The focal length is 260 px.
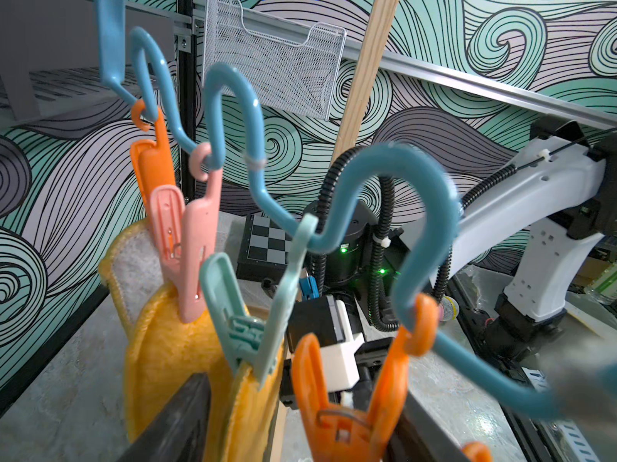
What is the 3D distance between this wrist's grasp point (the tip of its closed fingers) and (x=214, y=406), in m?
0.033

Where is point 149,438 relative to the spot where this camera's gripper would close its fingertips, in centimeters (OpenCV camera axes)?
(-3.3, -0.4, -3.4)

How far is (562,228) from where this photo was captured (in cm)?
36.4

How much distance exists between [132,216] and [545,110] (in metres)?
0.926

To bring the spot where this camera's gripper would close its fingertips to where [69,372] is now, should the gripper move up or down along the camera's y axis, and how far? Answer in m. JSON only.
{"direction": "down", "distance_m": 0.129}

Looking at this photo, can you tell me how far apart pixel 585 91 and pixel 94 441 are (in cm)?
105.0

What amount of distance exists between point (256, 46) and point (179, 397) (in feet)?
1.937

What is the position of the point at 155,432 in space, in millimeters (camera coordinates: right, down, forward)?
(-39, 48, 62)

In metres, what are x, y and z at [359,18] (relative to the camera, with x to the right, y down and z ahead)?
(0.103, -0.417, 0.557)

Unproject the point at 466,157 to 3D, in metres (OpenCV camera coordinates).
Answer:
(0.400, -0.176, 0.697)

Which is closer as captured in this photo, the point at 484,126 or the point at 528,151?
the point at 528,151

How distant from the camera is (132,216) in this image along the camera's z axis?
1.734ft

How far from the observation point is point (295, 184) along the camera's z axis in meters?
0.747

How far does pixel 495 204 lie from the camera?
28.7 centimetres

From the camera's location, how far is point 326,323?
0.514 feet

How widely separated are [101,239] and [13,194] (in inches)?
6.79

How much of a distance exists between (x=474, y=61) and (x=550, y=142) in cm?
39.3

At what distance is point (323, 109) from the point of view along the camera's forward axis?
57.3cm

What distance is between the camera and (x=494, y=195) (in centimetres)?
29.1

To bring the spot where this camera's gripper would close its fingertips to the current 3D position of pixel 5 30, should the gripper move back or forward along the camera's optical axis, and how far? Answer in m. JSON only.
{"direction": "forward", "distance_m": 0.027}

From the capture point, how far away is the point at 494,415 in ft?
1.486

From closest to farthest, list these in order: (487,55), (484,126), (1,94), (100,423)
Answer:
(1,94)
(100,423)
(487,55)
(484,126)

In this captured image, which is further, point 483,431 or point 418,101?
point 418,101

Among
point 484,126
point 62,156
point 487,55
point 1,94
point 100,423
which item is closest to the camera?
point 1,94

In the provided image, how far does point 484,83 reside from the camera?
591 mm

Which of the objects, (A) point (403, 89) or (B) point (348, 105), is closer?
(B) point (348, 105)

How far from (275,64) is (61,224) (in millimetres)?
464
